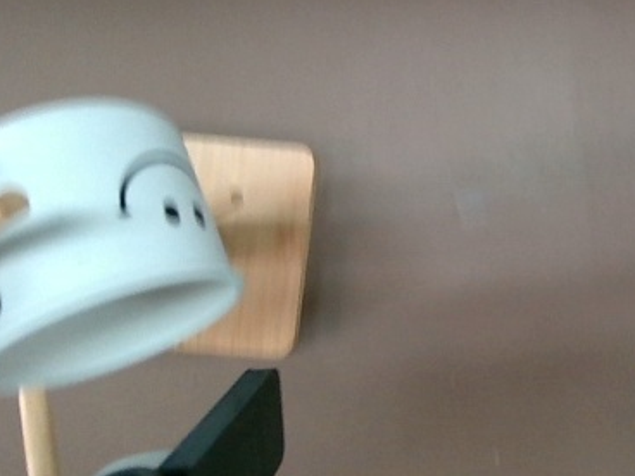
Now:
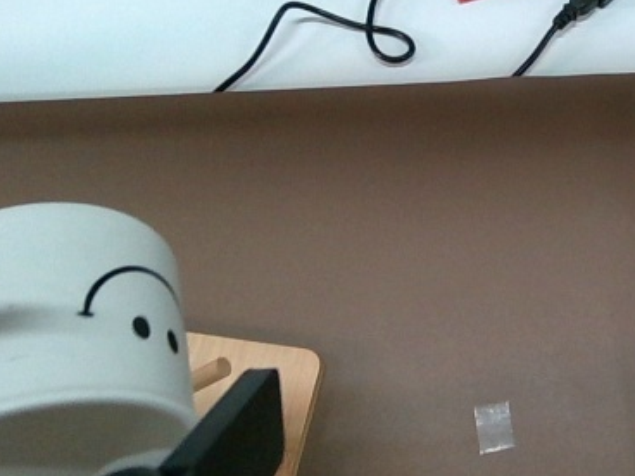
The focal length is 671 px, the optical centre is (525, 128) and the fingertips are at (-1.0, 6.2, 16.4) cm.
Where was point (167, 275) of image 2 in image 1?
[175, 148]
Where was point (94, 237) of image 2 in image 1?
[105, 132]
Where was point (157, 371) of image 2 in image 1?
[194, 248]
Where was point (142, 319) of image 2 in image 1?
[171, 209]
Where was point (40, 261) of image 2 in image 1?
[69, 166]
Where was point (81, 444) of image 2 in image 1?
[144, 302]
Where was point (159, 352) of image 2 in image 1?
[191, 232]
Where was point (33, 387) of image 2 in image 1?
[105, 281]
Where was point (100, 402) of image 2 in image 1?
[159, 286]
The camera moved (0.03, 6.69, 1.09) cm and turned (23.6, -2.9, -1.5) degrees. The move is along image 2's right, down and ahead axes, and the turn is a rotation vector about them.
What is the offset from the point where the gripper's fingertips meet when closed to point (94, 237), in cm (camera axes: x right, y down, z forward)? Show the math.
In image 1: (105, 132)
Lens distortion: small
Without the rotation = (105, 132) rotated by (-23.6, 2.9, 1.5) degrees = (113, 409)
Parallax in y = 409 - 237 = 172 px
Pixels from centre = 409 - 128 = 281 px
Depth = (focal length * move down - pixels from centre * move ahead) / parallax = (671 * 6.69 - 281 * 1.09) / 172 = (4488.99 - 306.29) / 172 = 4182.7 / 172 = 24.3 cm
Right of the camera: about -15.8 cm
Down from the camera: about 4.0 cm
Offset = (right, down, depth) - fingertips = (-15.8, 4.0, 24.3) - (-1.0, 6.2, 16.4) = (-14.8, -2.2, 7.9) cm
Is that point where the fingertips would close? no
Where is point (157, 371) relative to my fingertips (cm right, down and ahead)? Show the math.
In image 1: (194, 248)
Lens distortion: small
Without the rotation = (194, 248) rotated by (-23.6, 2.9, 1.5) degrees = (174, 557)
Parallax in y = 557 - 371 = 186 px
Pixels from centre = 557 - 128 = 429 px
Depth = (focal length * move down - pixels from centre * move ahead) / parallax = (671 * 6.69 - 429 * 1.09) / 186 = (4488.99 - 467.61) / 186 = 4021.38 / 186 = 21.6 cm
Right of the camera: about -12.0 cm
Down from the camera: about 7.9 cm
Offset = (right, down, depth) - fingertips = (-12.0, 7.9, 21.6) - (-1.0, 6.2, 16.4) = (-11.0, 1.7, 5.2) cm
Is that point where the fingertips would close? no
